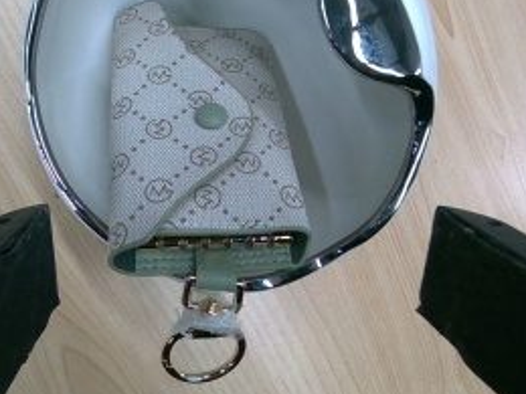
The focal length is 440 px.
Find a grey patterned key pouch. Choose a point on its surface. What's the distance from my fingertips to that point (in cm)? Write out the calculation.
Where the fingertips would meet: at (234, 223), depth ≈ 11.2 cm
Grey patterned key pouch: at (207, 225), depth ≈ 13.1 cm
Ahead = object depth - fingertip depth = 13.1 - 11.2 = 1.9 cm
Right of the fingertips ≈ -0.7 cm
Down from the fingertips ≈ 0.2 cm
Total distance = √(ahead² + right² + down²) = √(1.9² + (-0.7)² + 0.2²) = 2.0 cm
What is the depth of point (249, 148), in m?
0.145
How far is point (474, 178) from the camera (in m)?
0.271
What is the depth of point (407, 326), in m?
0.265
